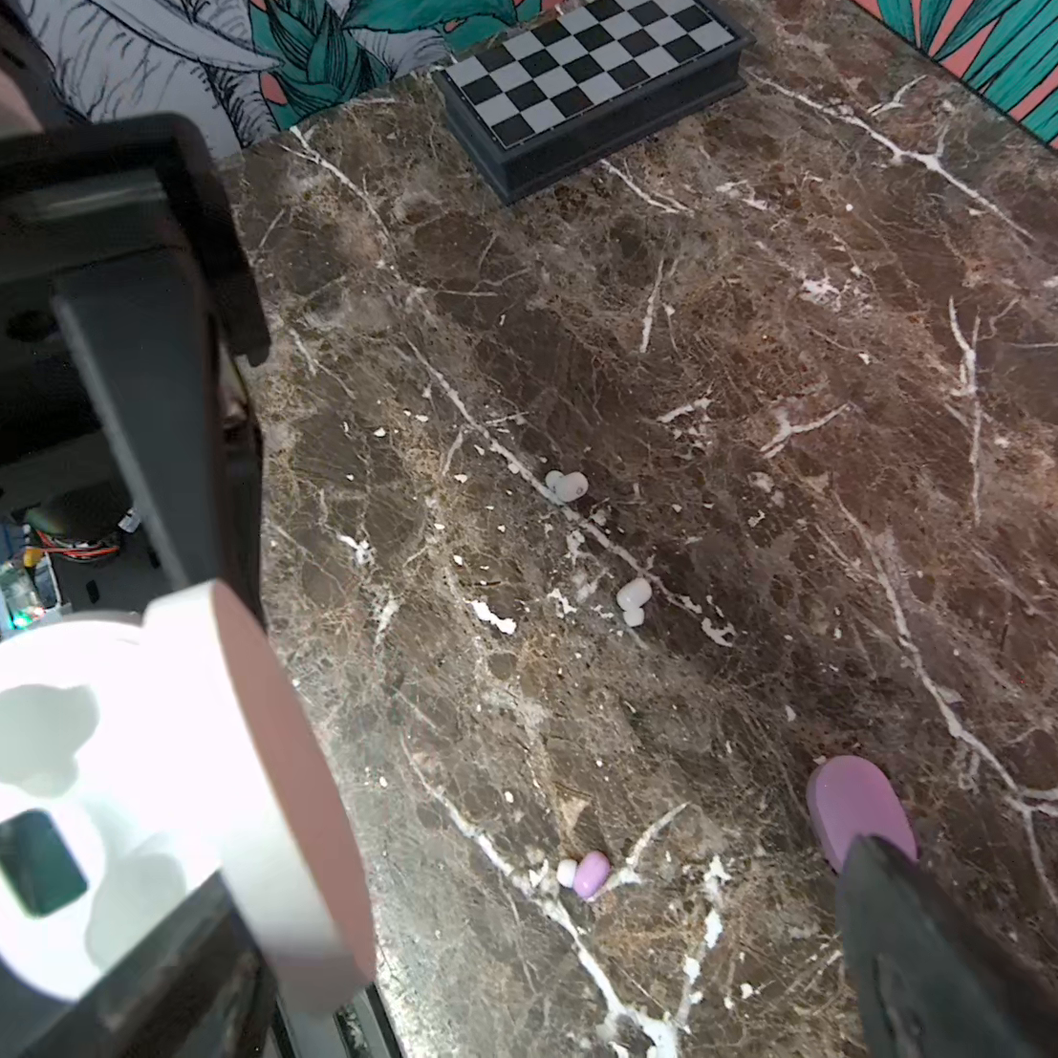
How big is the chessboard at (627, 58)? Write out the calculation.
True span ≈ 25.2 cm
Opposite edges: (462, 142), (720, 12)
Span in the image = sqrt((720 - 462)^2 + (142 - 12)^2) = 289 px
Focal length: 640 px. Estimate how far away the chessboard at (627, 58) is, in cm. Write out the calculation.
Depth = focal length * true span / span in the image = 640 * 25.2 / 289 = 55.8 cm
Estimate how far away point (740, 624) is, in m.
0.39
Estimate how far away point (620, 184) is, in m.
0.54
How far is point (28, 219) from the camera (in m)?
0.10
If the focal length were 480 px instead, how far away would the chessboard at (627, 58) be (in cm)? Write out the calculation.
Depth = focal length * true span / span in the image = 480 * 25.2 / 289 = 41.9 cm
